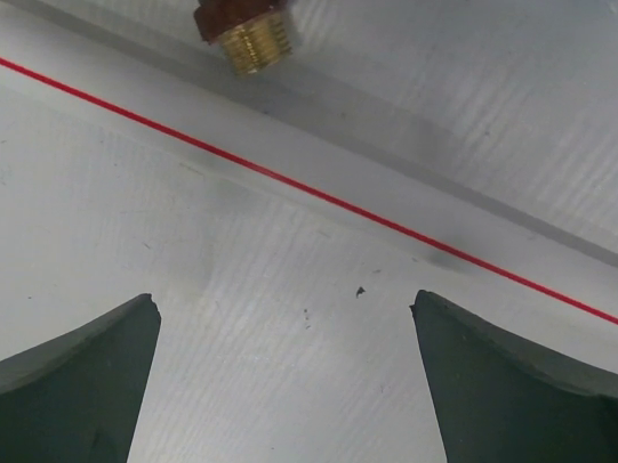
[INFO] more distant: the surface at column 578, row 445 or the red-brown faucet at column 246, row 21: the red-brown faucet at column 246, row 21
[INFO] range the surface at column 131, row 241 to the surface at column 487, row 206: 145 millimetres
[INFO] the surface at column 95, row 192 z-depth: 180 millimetres
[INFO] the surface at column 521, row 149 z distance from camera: 157 millimetres
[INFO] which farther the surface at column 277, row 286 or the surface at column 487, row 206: the surface at column 277, row 286
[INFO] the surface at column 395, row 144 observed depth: 160 millimetres
